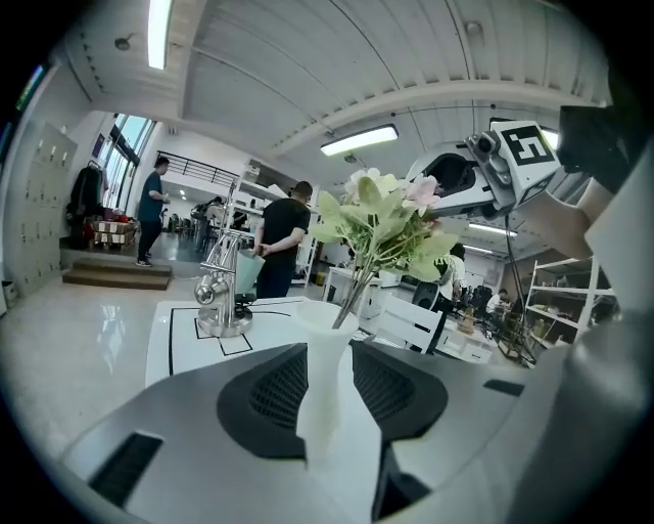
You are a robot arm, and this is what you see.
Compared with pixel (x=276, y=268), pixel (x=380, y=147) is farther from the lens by 0.82 metres.
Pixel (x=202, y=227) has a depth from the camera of 3.16 metres.
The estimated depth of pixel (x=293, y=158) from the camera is 2.93 metres.
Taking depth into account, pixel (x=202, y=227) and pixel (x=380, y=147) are 4.22 metres apart.
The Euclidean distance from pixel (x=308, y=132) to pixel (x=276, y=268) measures 2.18 metres.
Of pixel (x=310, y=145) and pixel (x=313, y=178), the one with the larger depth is pixel (x=313, y=178).
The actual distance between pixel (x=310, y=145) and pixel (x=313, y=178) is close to 1.25 metres.
